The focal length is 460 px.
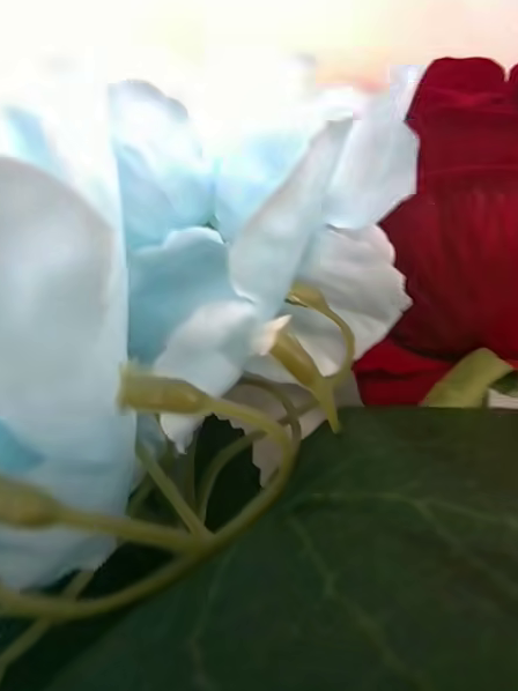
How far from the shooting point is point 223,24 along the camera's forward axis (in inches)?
4.62

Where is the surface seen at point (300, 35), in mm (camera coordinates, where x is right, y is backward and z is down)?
(11, -122, -85)

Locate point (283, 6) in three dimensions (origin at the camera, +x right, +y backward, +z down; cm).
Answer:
(0.7, -11.9, -9.1)

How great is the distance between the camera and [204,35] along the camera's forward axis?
117mm

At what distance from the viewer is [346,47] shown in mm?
125

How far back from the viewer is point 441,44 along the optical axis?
0.428 feet

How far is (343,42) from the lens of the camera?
0.409 feet

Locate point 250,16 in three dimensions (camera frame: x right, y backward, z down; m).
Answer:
(-0.002, -0.118, -0.087)

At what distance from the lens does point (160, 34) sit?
116 mm

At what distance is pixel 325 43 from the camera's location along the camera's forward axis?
0.406 ft

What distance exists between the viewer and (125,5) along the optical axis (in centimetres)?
11.2

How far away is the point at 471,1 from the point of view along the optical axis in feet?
0.426
